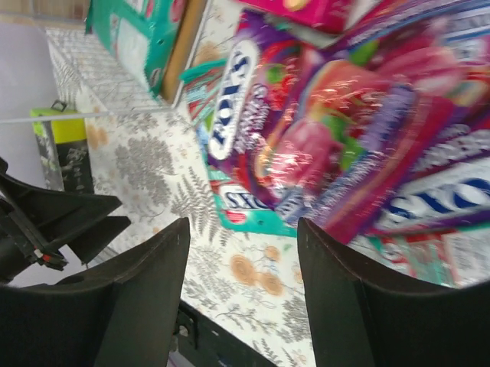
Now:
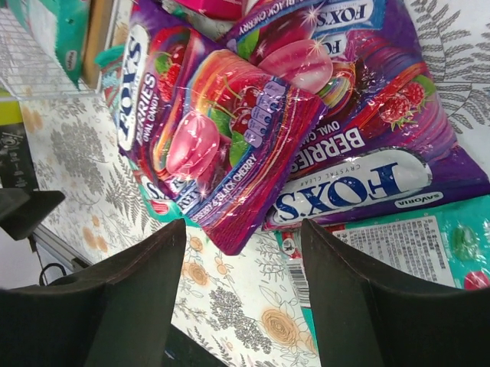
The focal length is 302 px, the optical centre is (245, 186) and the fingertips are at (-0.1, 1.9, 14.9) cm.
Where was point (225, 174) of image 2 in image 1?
[335, 179]
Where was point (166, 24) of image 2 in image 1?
[276, 38]
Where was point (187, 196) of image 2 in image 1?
[289, 201]
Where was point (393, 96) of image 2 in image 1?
out of view
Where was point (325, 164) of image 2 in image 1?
[446, 167]
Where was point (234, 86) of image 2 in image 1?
[356, 92]
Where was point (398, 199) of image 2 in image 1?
out of view
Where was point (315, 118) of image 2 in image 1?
[444, 121]
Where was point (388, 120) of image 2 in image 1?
out of view
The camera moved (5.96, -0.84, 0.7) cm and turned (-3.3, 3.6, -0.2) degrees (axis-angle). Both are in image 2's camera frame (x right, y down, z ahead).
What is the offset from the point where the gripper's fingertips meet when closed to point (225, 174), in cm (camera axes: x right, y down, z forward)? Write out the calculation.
Same point in image 1: (335, 179)
Lens distortion: small
With the camera's turn undone = (335, 179) rotated by (3.3, -3.6, 0.2) degrees = (315, 162)
Disparity in x = 315 - 225 = 90 px
Pixels from centre = 315 - 245 = 70 px
Depth = (focal length · move right - pixels from centre · move ahead) / disparity = (302 · 5.96 - 70 · 0.7) / 90 = (1799.92 - 49) / 90 = 1750.92 / 90 = 19.5 cm
Right of the camera = (x - centre x) · depth / focal length = (225 - 245) · 19.5 / 302 = -1.3 cm
Down from the camera = (y - centre y) · depth / focal length = (174 - 186) · 19.5 / 302 = -0.8 cm
Offset = (right, down, depth) - fingertips = (-1.3, -0.8, 19.5) - (-0.1, 1.9, 14.9) = (-1.2, -2.7, 4.6) cm
Would the fingertips close on that exact spot? no
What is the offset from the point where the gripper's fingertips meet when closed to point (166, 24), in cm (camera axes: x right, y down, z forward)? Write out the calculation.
Same point in image 1: (276, 38)
Lens distortion: small
With the camera's turn undone = (276, 38) rotated by (3.3, -3.6, 0.2) degrees = (258, 17)
Disparity in x = 258 - 166 = 92 px
Pixels from centre = 258 - 245 = 13 px
Depth = (focal length · move right - pixels from centre · move ahead) / disparity = (302 · 5.96 - 13 · 0.7) / 92 = (1799.92 - 9.1) / 92 = 1790.82 / 92 = 19.5 cm
Right of the camera ≈ -5.1 cm
Down from the camera ≈ -10.7 cm
Offset = (right, down, depth) - fingertips = (-5.1, -10.7, 19.5) - (-0.1, 1.9, 14.9) = (-5.0, -12.6, 4.6) cm
Would the fingertips close on that exact spot? no
